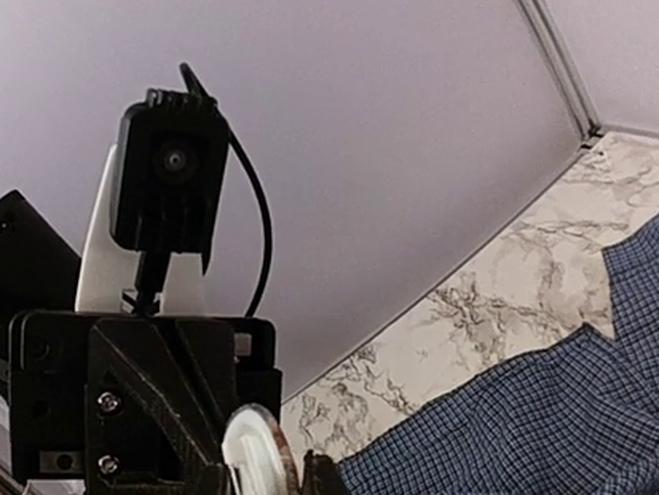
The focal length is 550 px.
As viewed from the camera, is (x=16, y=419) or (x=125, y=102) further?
(x=125, y=102)

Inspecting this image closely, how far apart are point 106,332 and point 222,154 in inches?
2.76

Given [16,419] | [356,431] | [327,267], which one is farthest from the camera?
[327,267]

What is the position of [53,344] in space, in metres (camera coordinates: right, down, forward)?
(-0.089, 0.033, 0.162)

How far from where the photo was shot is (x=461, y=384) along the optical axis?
0.54m

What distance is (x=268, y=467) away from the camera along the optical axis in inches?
4.00

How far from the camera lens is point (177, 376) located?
0.15 metres

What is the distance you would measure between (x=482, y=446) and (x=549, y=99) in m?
0.55

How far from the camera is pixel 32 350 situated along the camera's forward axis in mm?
160

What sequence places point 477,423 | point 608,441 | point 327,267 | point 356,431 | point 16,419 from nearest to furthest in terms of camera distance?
point 16,419 < point 608,441 < point 477,423 < point 356,431 < point 327,267

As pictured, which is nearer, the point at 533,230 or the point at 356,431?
the point at 356,431

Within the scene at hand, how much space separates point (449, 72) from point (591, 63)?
0.723ft

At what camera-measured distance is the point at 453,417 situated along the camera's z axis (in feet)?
1.67

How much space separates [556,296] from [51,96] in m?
0.61

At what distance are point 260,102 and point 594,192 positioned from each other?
17.15 inches

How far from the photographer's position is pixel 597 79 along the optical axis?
722 mm

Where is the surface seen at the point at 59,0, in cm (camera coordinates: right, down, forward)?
(-30.5, -28.4, 53.3)

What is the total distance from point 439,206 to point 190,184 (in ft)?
2.03

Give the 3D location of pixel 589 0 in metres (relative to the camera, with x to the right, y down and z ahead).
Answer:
(0.355, -0.313, 0.625)

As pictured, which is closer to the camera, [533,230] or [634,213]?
[634,213]

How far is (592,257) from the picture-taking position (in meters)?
0.56

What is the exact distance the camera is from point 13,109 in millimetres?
550

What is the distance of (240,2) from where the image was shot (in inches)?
23.77
